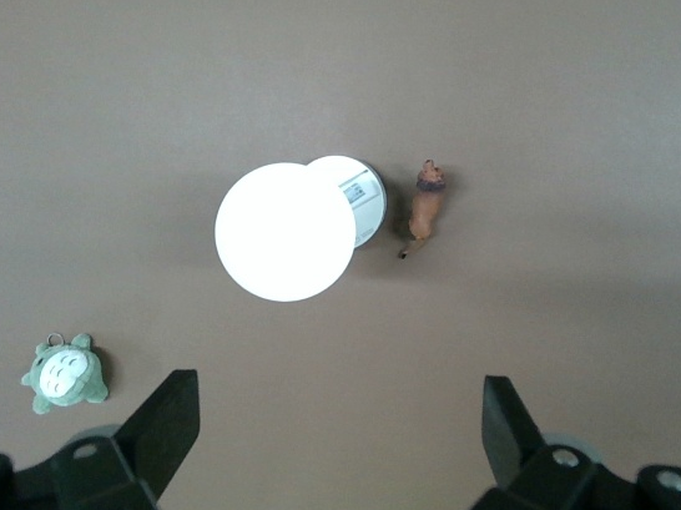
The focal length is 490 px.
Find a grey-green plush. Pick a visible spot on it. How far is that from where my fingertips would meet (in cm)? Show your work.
Where the fingertips would meet: at (341, 402), depth ≈ 16.4 cm
Grey-green plush: at (66, 373), depth ≈ 63.1 cm
Forward = object depth - fingertip depth = 63.1 - 16.4 = 46.7 cm
Right of the fingertips ≈ -39.2 cm
Down from the fingertips ≈ 14.0 cm
Total distance = √(forward² + right² + down²) = √(46.7² + (-39.2)² + 14.0²) = 62.6 cm
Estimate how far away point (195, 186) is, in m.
0.641
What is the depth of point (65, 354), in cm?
64.8
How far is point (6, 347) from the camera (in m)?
0.699
